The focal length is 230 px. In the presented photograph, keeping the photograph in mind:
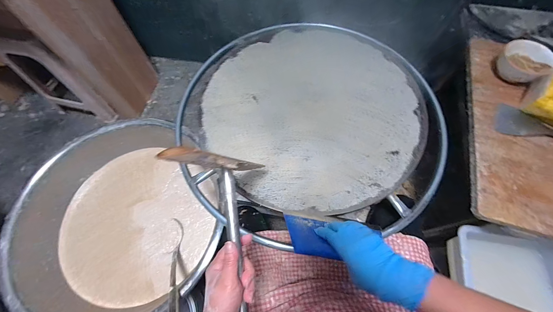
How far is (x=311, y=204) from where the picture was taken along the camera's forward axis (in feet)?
1.633

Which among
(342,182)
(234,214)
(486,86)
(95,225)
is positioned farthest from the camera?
(95,225)

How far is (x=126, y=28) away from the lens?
3.510 ft

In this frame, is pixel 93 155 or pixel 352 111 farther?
pixel 93 155

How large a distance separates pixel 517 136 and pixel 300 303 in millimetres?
648

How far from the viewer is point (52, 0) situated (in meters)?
0.750

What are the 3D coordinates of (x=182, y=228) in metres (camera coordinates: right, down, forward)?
(-0.304, 0.235, 0.758)

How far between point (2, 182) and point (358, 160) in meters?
1.596

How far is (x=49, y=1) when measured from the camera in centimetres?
74.0

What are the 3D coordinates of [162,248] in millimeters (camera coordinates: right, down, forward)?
(-358, 288, 734)

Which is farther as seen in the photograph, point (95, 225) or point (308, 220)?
point (95, 225)

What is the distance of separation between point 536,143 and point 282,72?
0.658 metres

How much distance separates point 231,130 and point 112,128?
0.468 meters

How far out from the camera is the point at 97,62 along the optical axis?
3.155ft

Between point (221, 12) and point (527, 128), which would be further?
point (221, 12)

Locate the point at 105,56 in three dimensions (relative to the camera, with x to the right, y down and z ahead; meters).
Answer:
(-0.725, -0.419, 0.993)

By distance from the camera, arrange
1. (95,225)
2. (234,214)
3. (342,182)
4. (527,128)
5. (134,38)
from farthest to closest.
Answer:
(134,38) → (95,225) → (527,128) → (342,182) → (234,214)

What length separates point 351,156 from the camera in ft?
1.786

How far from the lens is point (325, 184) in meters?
0.516

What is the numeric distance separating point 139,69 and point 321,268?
1.250m

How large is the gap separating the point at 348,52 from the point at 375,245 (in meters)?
0.531

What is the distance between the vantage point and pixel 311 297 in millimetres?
450

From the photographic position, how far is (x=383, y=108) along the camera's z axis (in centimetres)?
59.8
